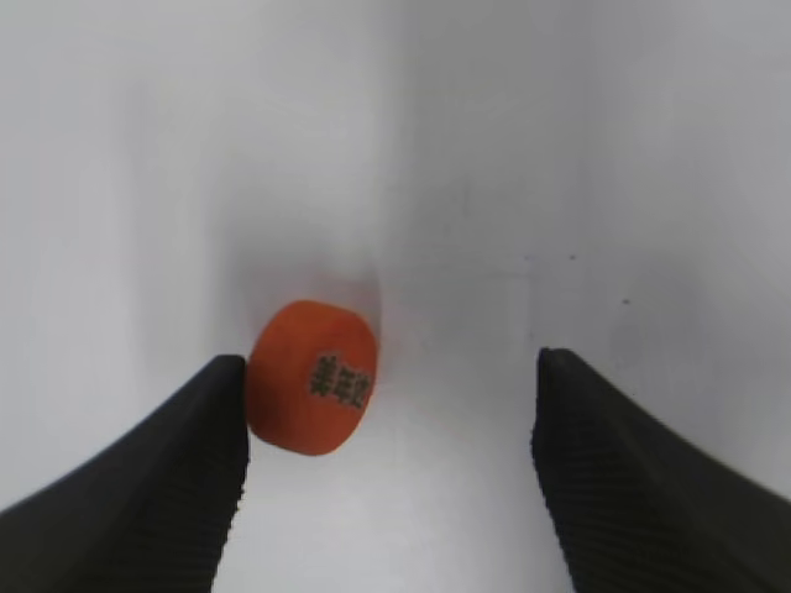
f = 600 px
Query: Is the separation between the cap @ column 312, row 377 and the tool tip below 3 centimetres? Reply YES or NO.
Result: YES
